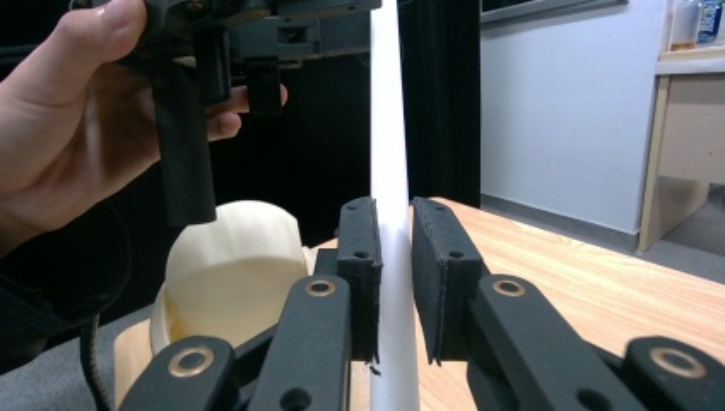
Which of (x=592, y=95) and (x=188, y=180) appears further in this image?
(x=592, y=95)

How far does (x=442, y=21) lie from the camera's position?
4.795 feet

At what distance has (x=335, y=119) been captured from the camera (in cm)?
148.1

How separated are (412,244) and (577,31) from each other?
1.602 metres

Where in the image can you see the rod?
(387, 103)

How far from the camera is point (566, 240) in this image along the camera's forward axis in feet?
1.772

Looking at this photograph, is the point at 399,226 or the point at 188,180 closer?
the point at 399,226

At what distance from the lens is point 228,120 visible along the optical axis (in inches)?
8.52

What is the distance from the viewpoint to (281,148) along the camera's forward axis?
1.389 metres

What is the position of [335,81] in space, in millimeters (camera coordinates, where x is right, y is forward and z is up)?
(-99, 1431, 476)

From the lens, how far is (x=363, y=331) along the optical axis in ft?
0.256

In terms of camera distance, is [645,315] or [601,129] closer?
[645,315]

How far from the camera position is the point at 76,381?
118.2 cm

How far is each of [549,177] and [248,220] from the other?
5.429 ft

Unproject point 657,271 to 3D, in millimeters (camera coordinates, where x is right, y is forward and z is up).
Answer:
(357, 445, -80)

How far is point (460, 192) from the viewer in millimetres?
1709

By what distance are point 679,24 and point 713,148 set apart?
400mm

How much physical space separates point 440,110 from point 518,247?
1.118 m
